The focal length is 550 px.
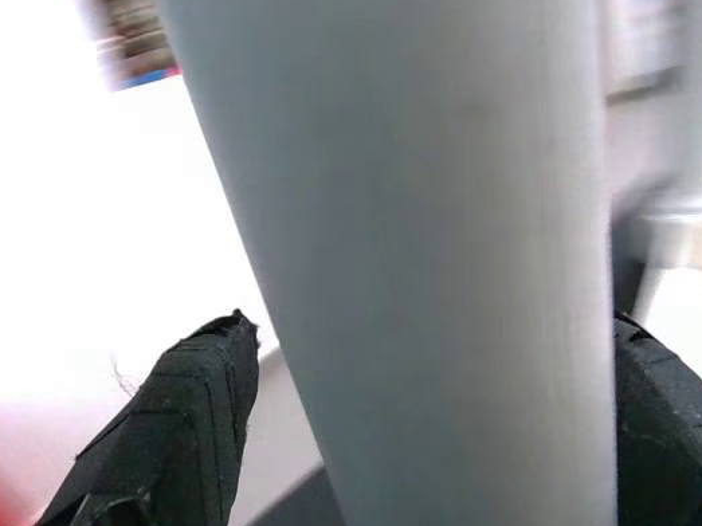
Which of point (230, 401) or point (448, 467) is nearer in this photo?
point (448, 467)

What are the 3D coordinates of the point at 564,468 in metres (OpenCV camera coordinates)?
(0.025, 0.024, 0.063)

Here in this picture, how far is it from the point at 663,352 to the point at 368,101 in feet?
0.182

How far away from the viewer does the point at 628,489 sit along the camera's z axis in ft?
0.231

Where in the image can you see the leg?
(420, 256)

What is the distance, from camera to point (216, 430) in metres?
0.077

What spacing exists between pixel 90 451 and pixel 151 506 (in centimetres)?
1.2

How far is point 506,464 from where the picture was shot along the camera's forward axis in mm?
60

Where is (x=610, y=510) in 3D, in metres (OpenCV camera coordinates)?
(0.034, 0.032, 0.069)

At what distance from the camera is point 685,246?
369mm

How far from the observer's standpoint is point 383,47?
41 millimetres

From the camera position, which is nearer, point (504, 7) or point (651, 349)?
point (504, 7)

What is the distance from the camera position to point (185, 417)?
2.70 inches

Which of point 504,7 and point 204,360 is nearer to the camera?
point 504,7

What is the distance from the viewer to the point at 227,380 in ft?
0.274

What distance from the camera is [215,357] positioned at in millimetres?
82
